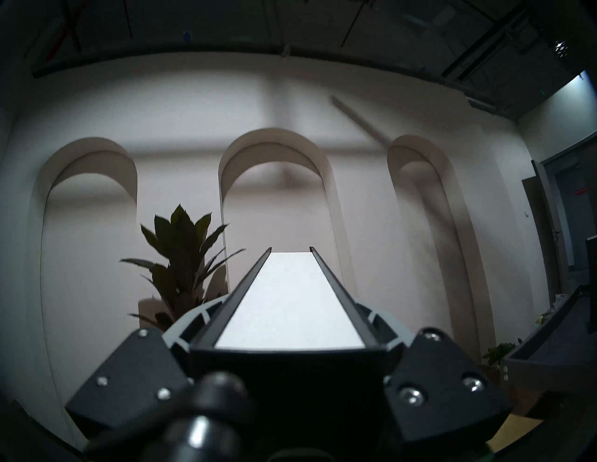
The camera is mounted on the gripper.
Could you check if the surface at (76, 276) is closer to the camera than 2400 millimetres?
yes
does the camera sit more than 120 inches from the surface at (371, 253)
no
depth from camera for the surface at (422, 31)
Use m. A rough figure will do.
3.25
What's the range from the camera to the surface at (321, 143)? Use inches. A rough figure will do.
65
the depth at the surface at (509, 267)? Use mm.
1827
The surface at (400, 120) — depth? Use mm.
1938
